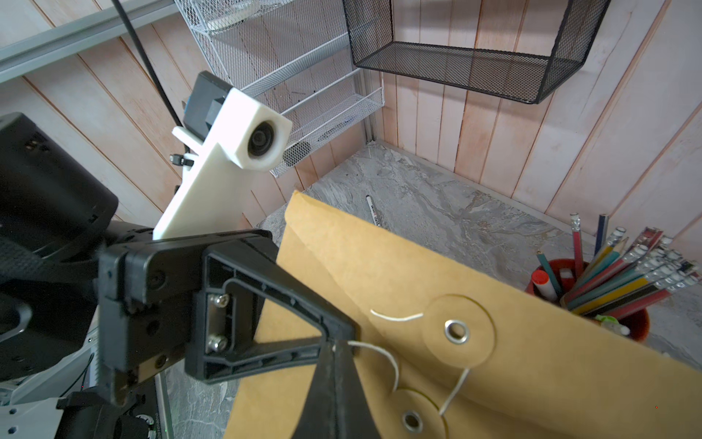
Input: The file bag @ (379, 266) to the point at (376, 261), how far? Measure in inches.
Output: 0.1 inches
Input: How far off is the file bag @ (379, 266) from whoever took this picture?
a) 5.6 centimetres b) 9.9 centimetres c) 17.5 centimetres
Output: b)
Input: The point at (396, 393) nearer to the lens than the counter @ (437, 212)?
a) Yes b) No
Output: a)
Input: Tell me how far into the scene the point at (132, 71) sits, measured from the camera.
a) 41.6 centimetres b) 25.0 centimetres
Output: a)
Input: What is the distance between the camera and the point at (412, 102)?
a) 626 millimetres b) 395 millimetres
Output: a)
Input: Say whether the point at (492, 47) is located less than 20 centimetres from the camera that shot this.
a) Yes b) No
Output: b)
